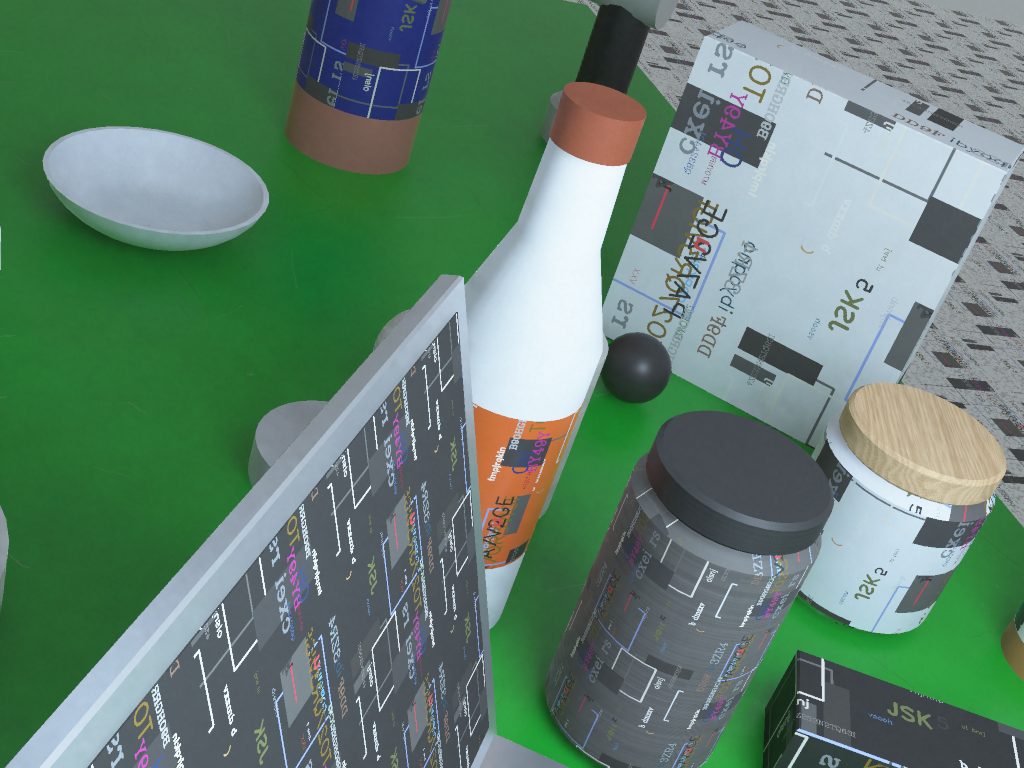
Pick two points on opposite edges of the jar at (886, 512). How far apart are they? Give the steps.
Physical size ≈ 11.9 cm
Edge pixels: (832, 621), (943, 399)
Size in the image = √((943 − 832)² + (621 − 399)²) = 248 px
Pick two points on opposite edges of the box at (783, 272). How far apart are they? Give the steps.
Physical size ≈ 19.7 cm
Edge pixels: (726, 401), (871, 78)
Size in the image = √((871 − 726)² + (401 − 78)²) = 354 px
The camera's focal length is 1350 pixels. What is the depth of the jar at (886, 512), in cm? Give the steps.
Distance = focal length × physical size ÷ size in the image = 1350 × 11.9 ÷ 248 = 64.8 cm
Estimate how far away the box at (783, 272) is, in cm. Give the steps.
Distance = focal length × physical size ÷ size in the image = 1350 × 19.7 ÷ 354 = 75.1 cm
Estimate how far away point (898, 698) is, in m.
0.554
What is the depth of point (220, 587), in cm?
29.1
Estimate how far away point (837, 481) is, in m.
0.620
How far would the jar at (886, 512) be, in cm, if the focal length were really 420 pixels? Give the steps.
Distance = focal length × physical size ÷ size in the image = 420 × 11.9 ÷ 248 = 20.2 cm
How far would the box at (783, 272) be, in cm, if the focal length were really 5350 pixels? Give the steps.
Distance = focal length × physical size ÷ size in the image = 5350 × 19.7 ÷ 354 = 297.7 cm
